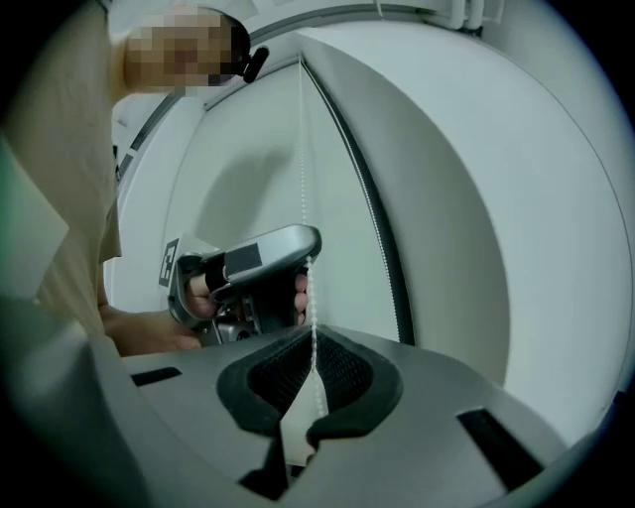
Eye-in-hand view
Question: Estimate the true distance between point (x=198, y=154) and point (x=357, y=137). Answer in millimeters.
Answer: 763 millimeters

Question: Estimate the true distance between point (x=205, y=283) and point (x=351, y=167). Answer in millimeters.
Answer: 371 millimeters

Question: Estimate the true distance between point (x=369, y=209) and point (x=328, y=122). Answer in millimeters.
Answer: 330 millimeters

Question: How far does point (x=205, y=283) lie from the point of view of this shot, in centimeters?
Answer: 10.8 centimeters

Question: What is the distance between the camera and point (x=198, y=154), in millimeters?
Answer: 567 millimeters

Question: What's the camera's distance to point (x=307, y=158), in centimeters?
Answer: 36.8 centimeters

